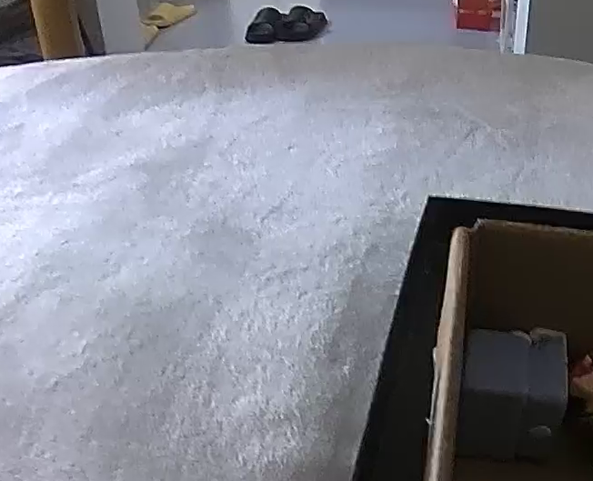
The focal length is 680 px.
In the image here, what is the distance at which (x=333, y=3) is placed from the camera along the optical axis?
2437mm

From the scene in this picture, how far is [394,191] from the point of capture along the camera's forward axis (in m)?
0.468

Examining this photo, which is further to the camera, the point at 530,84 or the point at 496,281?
the point at 530,84

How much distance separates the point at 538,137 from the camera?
0.536 metres

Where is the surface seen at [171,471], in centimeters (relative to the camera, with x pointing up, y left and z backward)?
(-9.9, 5.7, -28.3)

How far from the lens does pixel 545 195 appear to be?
0.460 meters

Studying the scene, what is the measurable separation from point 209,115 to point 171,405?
353 millimetres

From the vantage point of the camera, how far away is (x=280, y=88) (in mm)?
648

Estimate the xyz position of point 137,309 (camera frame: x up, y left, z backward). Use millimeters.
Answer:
(-37, 91, -379)

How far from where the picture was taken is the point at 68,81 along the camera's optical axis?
75.1 centimetres

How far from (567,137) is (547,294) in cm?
32.7

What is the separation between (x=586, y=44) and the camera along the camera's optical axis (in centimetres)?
145.1

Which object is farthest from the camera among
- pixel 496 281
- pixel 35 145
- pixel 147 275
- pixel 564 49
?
pixel 564 49

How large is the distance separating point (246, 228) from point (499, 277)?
21.4cm

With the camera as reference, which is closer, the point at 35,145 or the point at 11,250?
the point at 11,250

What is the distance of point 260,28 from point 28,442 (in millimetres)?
1921

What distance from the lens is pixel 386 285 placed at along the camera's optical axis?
0.372 m

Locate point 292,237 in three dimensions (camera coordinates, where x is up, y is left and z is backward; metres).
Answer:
(0.002, 0.003, -0.425)

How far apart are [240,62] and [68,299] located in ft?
1.332

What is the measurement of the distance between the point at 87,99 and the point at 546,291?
57.0cm

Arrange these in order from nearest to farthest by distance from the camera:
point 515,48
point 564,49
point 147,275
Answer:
1. point 147,275
2. point 564,49
3. point 515,48

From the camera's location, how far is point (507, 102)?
0.595 meters

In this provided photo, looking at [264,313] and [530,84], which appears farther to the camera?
[530,84]
